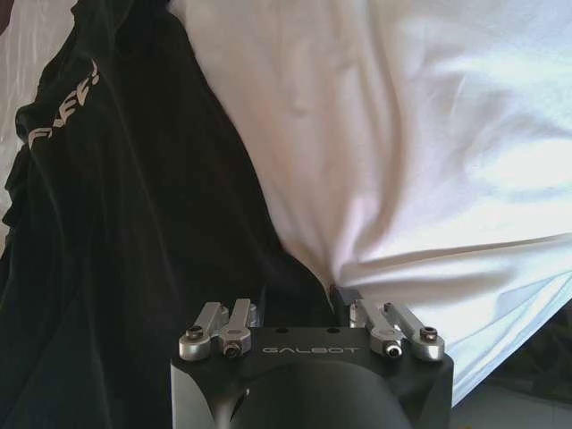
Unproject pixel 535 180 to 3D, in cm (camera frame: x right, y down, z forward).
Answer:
(14.6, -2.1, 19.9)

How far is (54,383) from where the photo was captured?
0.361 metres

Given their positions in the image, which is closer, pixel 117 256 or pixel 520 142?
pixel 520 142

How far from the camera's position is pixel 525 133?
194 mm

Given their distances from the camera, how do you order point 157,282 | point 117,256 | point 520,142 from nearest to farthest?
point 520,142
point 157,282
point 117,256

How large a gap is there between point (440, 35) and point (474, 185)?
0.090 m

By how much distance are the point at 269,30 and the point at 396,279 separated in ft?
0.676

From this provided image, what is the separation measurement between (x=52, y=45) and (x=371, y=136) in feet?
2.405

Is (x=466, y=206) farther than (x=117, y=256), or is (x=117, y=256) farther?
(x=117, y=256)

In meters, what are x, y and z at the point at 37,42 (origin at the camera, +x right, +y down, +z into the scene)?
(-0.545, -0.393, 0.775)

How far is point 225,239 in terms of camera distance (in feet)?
0.890

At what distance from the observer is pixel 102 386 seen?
319 millimetres

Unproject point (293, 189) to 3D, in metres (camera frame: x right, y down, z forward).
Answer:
(0.008, -0.020, 0.248)

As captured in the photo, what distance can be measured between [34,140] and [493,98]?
22.99 inches

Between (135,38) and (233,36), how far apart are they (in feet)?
0.499

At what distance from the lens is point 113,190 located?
386 mm

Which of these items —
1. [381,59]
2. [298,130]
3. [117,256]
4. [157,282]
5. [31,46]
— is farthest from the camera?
[31,46]

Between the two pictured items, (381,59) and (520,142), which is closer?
(520,142)

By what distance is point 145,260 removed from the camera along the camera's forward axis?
322 millimetres

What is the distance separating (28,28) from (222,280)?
3.383 feet

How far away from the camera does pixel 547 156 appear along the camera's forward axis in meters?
0.195

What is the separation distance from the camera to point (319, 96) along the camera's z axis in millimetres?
240

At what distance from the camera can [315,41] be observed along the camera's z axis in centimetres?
24.3
